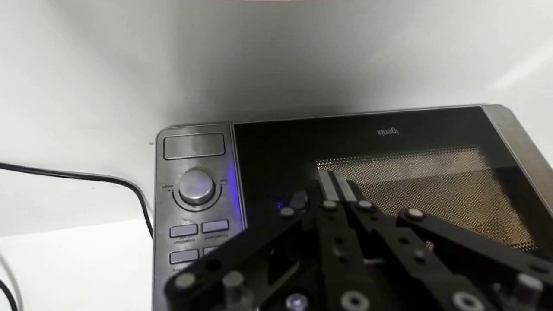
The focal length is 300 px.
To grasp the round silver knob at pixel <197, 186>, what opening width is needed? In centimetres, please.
approx. 3.2 centimeters
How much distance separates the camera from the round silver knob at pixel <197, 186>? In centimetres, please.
approx. 26.9 centimeters
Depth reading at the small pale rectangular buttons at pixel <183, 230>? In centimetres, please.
approx. 25.6 centimeters
